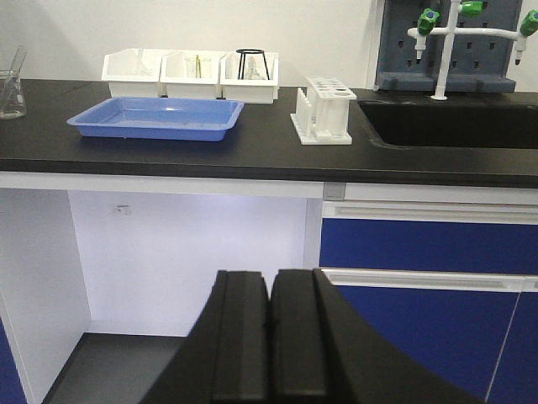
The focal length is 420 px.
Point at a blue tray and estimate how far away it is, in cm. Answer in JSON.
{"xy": [122, 117], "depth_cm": 100.8}
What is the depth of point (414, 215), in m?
0.762
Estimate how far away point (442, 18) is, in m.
1.266
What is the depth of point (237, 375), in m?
0.075
